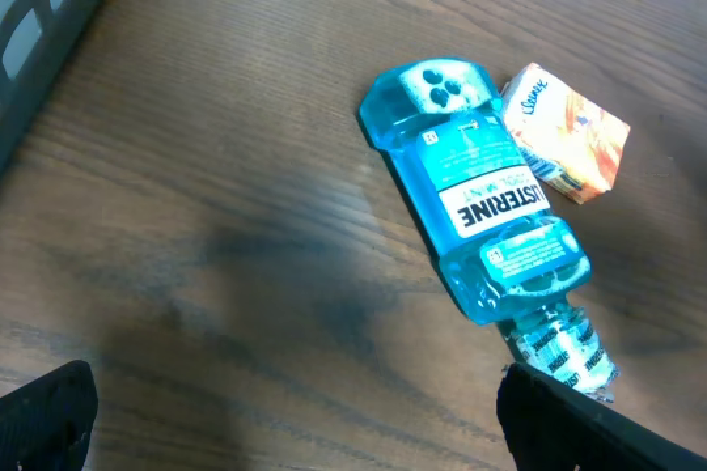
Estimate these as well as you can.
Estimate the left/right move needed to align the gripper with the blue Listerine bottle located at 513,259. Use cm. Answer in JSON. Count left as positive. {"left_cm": -9.9}
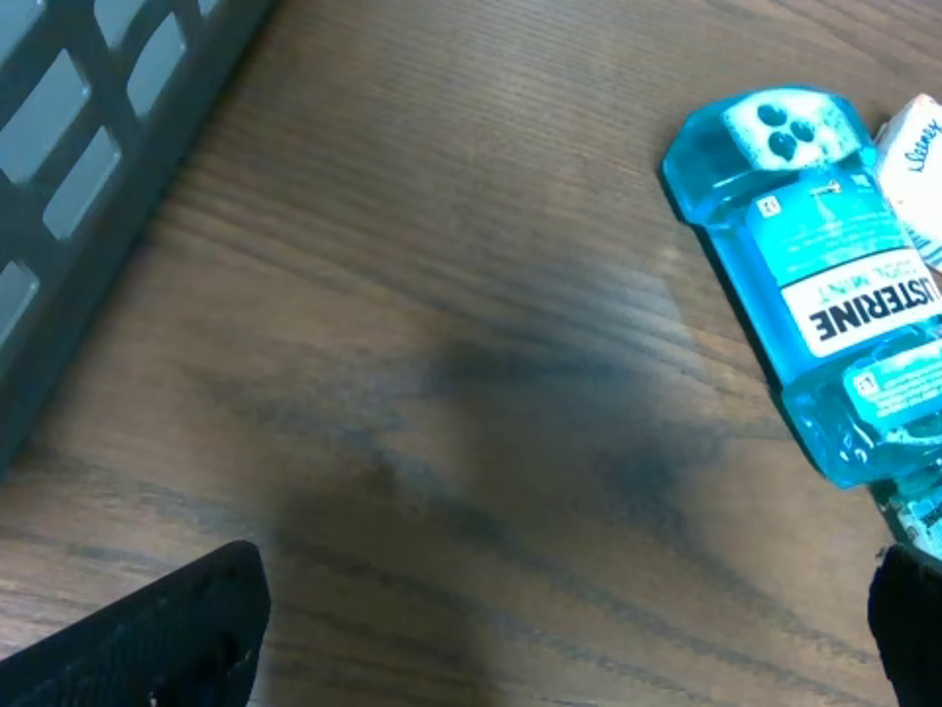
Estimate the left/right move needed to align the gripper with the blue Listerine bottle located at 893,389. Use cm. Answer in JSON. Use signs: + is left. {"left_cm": -9.9}
